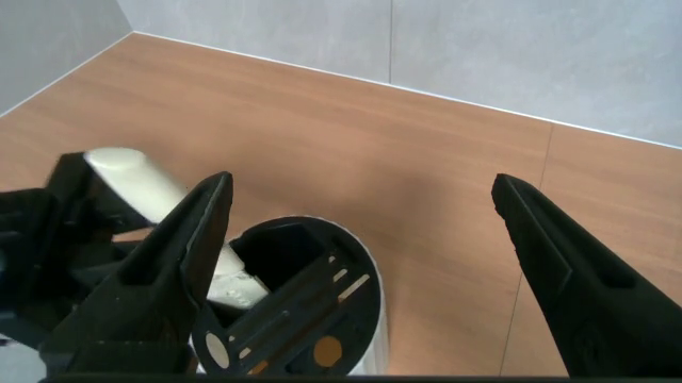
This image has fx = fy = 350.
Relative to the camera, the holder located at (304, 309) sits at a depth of 0.248 m.
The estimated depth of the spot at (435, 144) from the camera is 0.608 m.
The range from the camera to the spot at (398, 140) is 0.623 m.
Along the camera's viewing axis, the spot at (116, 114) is 0.777 m out.
